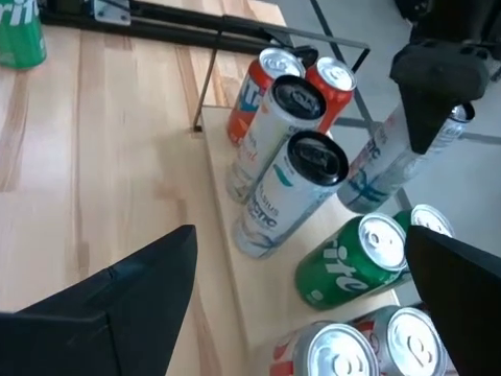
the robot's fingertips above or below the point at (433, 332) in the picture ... above
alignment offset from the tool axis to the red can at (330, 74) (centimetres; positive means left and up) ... (-5, 4)
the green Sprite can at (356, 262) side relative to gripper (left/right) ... right
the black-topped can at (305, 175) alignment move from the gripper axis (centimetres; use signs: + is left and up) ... (-1, -3)
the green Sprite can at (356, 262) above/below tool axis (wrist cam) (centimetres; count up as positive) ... -10
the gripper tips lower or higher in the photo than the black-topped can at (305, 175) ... lower
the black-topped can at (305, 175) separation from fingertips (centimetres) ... 15
